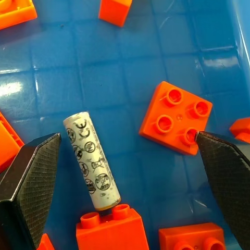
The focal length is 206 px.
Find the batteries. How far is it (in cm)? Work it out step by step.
Pixel: (91, 161)
Endpoints: (75, 114), (109, 208)
Size in pixels = √((109 - 75)² + (208 - 114)²) = 100 px
Real size ≈ 4.9 cm
Depth = focal length × real size / size in pixels = 206 × 4.9 / 100 = 10.1 cm
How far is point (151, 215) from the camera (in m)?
0.110
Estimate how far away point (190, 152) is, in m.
0.109
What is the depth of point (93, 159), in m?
0.101
